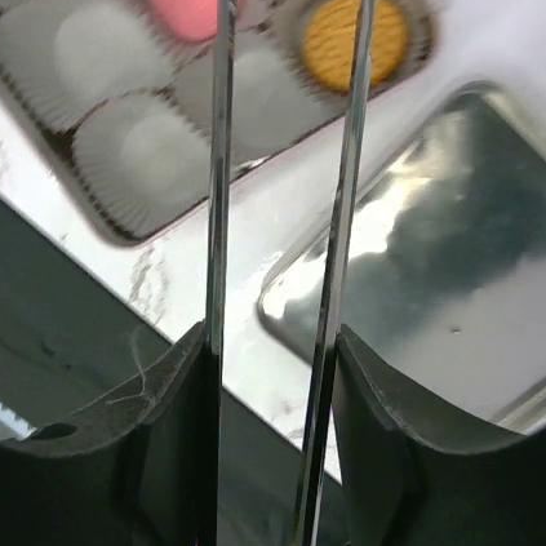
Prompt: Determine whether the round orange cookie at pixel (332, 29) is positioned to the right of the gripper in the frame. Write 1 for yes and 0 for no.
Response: 1

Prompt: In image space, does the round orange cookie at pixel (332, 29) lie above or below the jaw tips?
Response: above

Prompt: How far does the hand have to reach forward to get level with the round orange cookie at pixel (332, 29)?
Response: about 15.8 cm

